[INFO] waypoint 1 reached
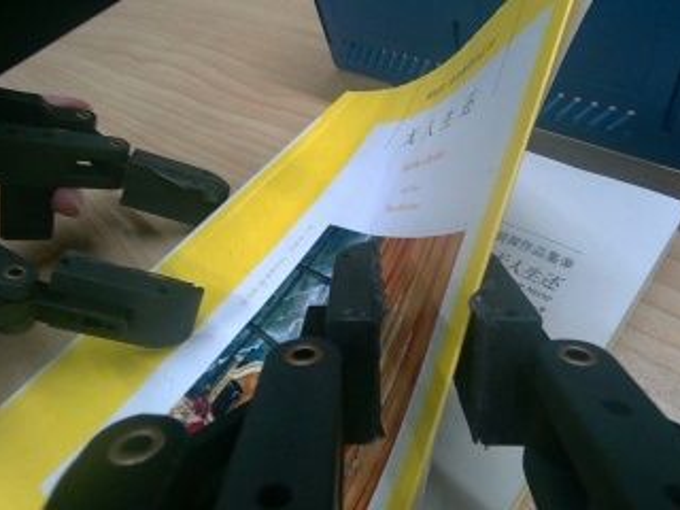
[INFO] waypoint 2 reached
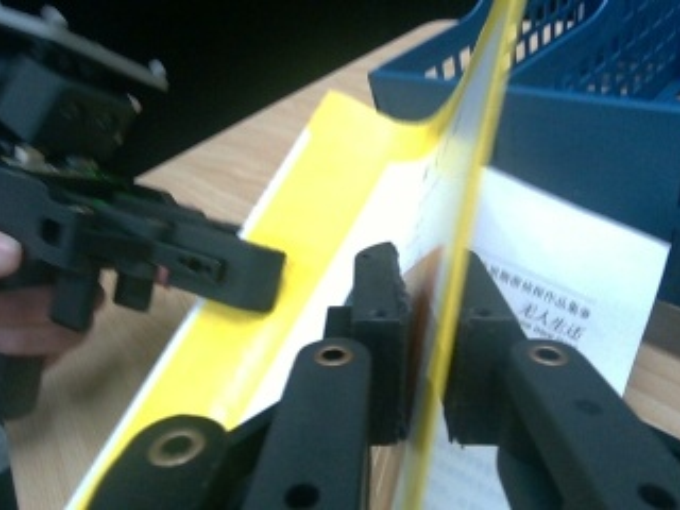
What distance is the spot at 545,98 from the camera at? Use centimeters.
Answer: 18.1 centimetres or so.
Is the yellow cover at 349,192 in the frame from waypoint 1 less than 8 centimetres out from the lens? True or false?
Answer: false
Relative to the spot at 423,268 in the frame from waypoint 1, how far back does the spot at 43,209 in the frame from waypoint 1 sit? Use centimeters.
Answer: 9.6 centimetres behind.
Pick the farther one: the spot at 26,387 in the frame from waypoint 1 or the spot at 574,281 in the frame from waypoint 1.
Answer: The spot at 26,387 in the frame from waypoint 1 is further.
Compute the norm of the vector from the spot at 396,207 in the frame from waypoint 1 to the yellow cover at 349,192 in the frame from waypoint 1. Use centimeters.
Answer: It comes to 3.2 centimetres.
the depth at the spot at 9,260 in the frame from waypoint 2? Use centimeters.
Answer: About 17.2 centimetres.
